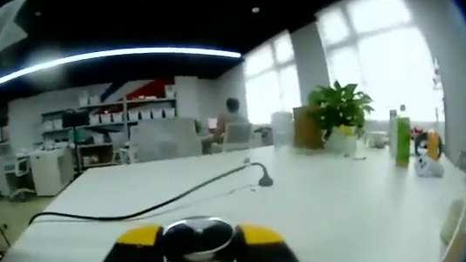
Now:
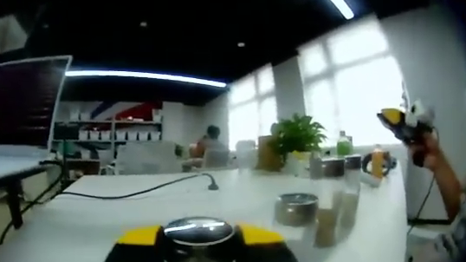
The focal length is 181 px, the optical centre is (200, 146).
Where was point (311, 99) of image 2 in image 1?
[334, 68]
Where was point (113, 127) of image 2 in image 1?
[125, 107]
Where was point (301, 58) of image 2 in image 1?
[321, 24]
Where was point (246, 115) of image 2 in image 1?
[265, 86]
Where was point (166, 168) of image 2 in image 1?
[185, 147]
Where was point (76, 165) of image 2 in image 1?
[89, 150]
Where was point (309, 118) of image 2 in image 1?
[353, 86]
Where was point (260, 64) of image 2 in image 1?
[276, 32]
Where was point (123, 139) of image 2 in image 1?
[136, 119]
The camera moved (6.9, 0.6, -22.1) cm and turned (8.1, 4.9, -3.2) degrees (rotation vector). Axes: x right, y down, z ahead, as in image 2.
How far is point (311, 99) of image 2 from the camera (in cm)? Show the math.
Same point in image 1: (334, 68)
Lens distortion: too large to triangulate
Estimated depth ~ 246.3 cm
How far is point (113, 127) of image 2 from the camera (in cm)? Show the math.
Same point in image 1: (125, 107)
Lens distortion: too large to triangulate
Estimated depth ~ 476.9 cm
